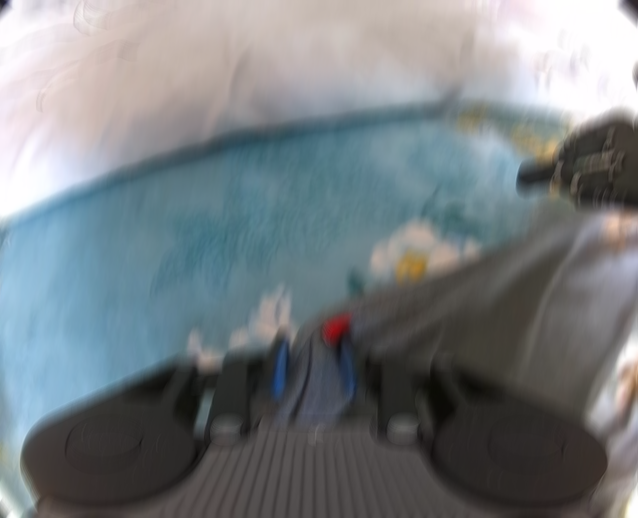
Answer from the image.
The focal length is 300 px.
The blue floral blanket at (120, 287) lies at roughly 0.176 metres from the camera.
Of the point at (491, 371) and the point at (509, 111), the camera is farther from the point at (509, 111).
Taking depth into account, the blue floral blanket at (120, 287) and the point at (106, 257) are 0.029 metres apart.
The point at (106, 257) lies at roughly 0.181 metres from the camera.
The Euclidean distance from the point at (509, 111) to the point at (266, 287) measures 0.373 metres.
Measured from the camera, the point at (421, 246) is 0.209 metres away.
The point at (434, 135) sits 0.252 metres from the camera.
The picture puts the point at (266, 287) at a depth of 0.189 metres.
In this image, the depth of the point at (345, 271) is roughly 0.198 metres.
